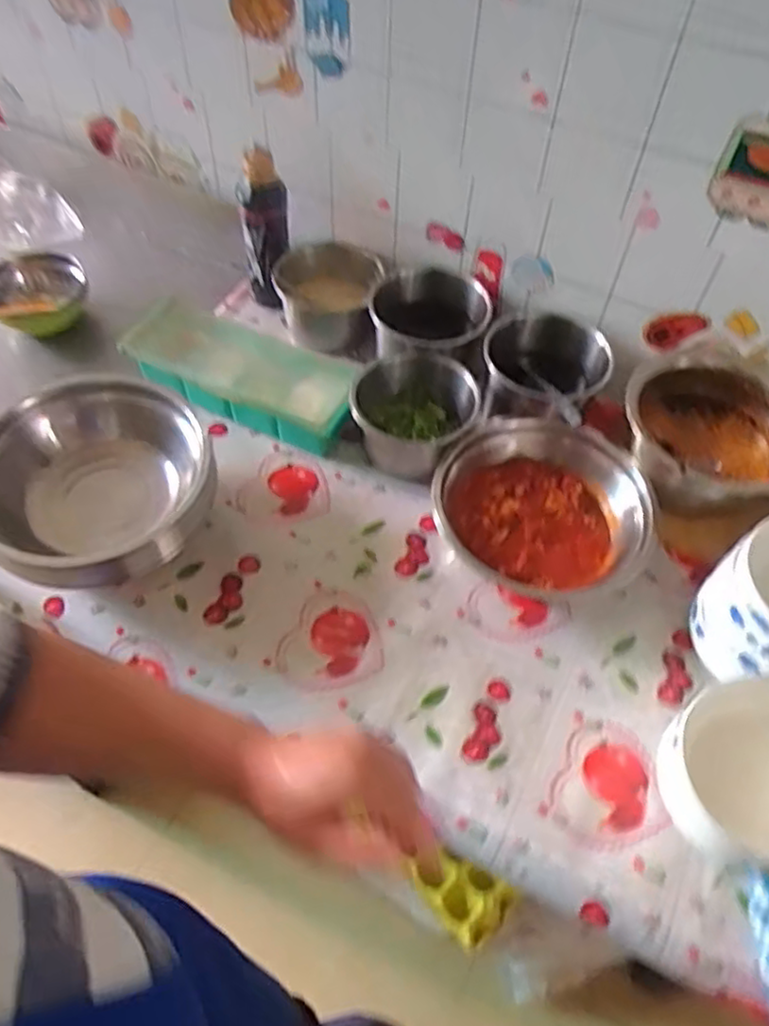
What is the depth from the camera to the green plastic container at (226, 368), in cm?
89.2
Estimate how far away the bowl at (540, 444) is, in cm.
78.0
